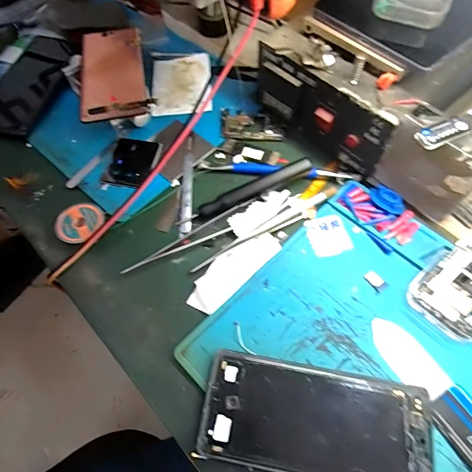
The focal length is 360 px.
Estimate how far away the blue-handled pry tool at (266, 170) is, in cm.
37.9
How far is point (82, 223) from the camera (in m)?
0.344
